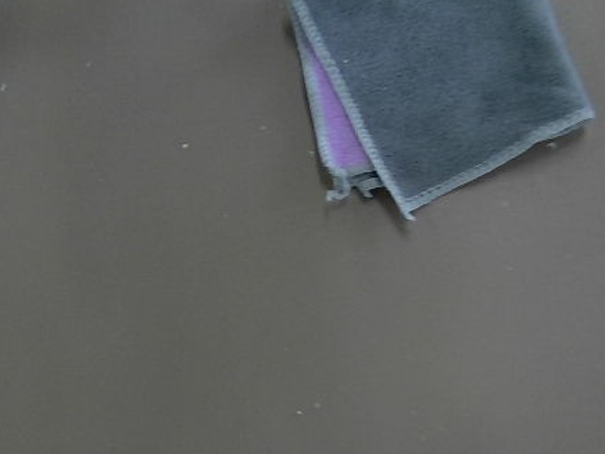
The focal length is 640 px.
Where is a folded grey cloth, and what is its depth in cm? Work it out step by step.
Location: (443, 68)
Edges: (308, 109), (561, 36)
Size in pixels = √((561 - 308)² + (109 - 36)²) = 263 px
True size ≈ 12.9 cm
Distance = focal length × true size / size in pixels = 640 × 12.9 / 263 = 31.4 cm
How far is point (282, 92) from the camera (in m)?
0.336
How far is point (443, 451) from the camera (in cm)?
30.5
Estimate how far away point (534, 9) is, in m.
0.316
